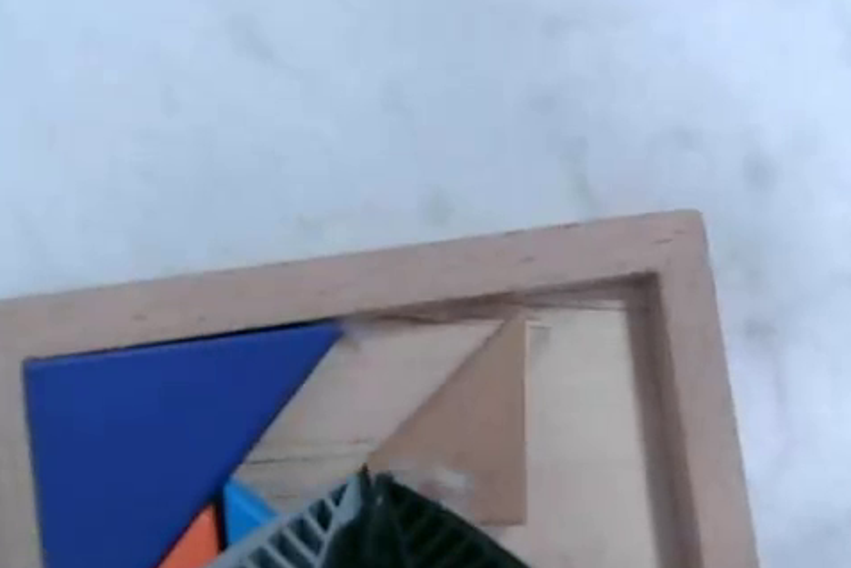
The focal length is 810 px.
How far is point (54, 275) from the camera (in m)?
0.119
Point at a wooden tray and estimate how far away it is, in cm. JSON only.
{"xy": [329, 274], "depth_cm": 11.7}
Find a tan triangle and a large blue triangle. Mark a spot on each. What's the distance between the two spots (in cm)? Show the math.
Tan triangle: pixel (471, 436), depth ≈ 12.2 cm
Large blue triangle: pixel (148, 447), depth ≈ 11.1 cm
Gap across the image ≈ 4.5 cm
Depth gap = 12.2 - 11.1 = 1.1 cm
Distance = sqrt(gap across the image^2 + depth gap^2) = sqrt(4.5^2 + 1.1^2) = 4.6 cm
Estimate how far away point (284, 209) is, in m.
0.122
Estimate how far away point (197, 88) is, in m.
0.122
